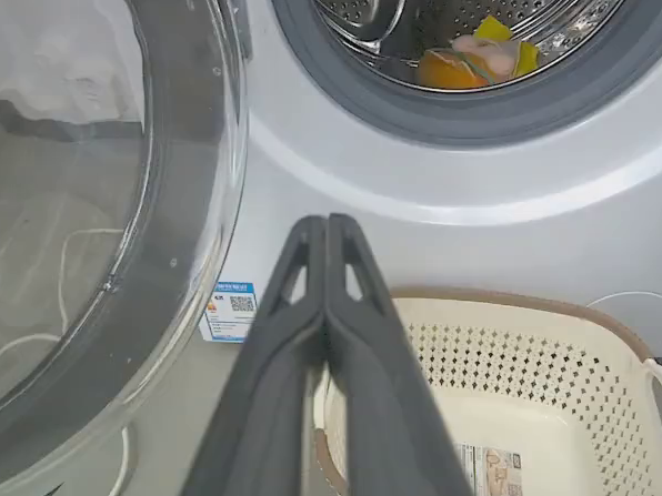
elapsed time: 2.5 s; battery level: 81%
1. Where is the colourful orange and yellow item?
It is inside the drum of the washing machine.
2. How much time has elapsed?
The elapsed time is 2.5 s.
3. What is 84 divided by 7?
84 divided by 7 is 12.
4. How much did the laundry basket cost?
Can't tell from the photo.
5. From where this photo was taken, how far away is the white washing machine near 581,176 in cm? Spell it out.
Fifty-one centimetres.
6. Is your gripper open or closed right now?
It's closed.
